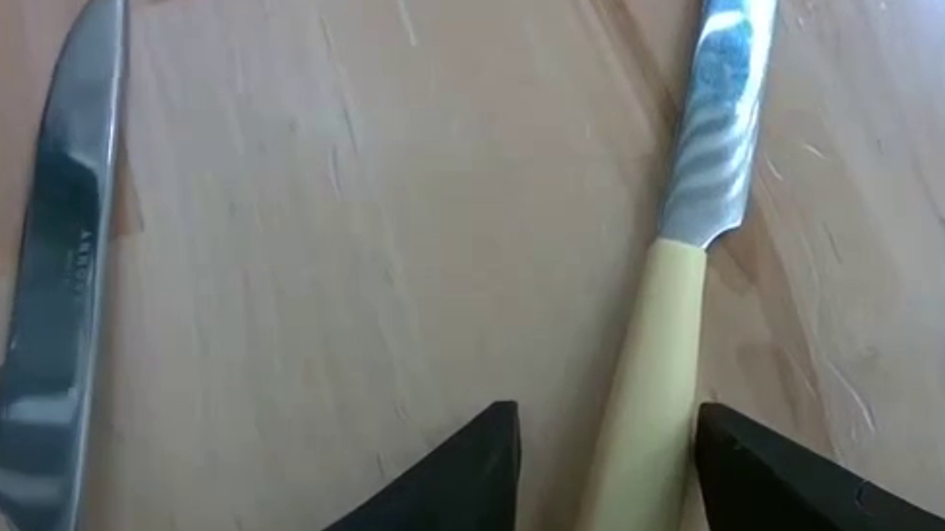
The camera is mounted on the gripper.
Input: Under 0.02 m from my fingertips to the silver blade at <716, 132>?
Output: no
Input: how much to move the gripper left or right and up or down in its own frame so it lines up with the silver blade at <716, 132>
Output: 0.017 m to the right, then 0.049 m up
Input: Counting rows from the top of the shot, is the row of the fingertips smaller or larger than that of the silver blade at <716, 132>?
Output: larger
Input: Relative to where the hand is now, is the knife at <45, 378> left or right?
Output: left
